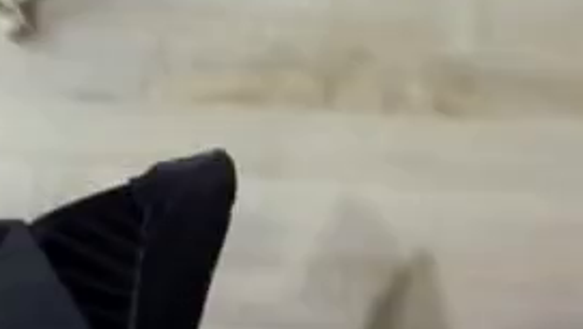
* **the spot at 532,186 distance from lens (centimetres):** 45.4
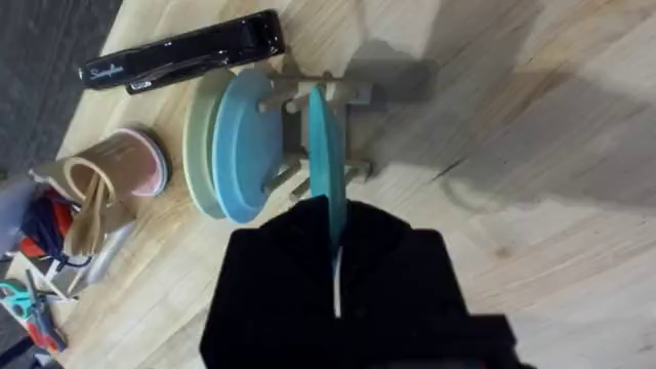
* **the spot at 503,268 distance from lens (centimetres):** 31.6
